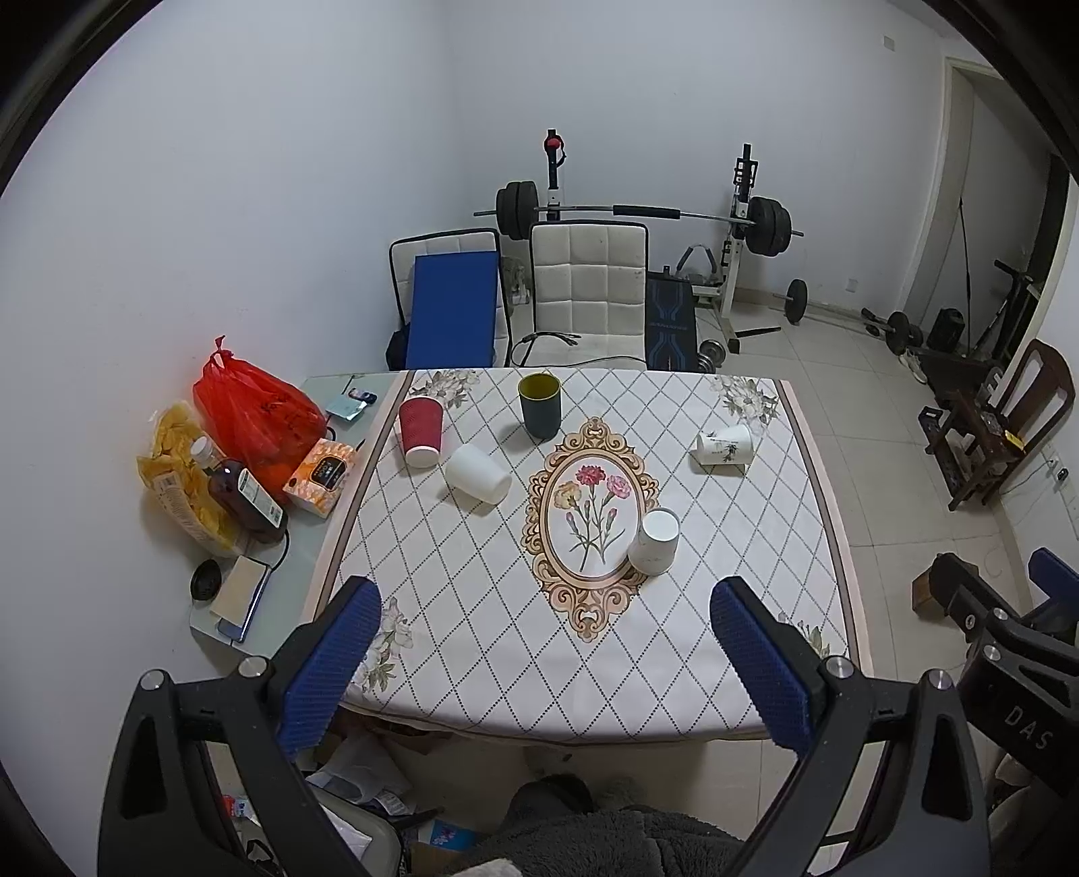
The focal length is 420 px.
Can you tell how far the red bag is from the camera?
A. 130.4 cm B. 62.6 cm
B
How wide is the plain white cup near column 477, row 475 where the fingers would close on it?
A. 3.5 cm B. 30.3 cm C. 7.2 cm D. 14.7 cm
C
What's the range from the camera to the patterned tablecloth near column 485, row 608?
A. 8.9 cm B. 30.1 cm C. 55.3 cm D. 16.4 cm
C
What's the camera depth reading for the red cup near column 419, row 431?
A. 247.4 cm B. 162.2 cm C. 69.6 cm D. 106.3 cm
C
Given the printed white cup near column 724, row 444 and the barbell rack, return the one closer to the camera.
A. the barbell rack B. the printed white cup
B
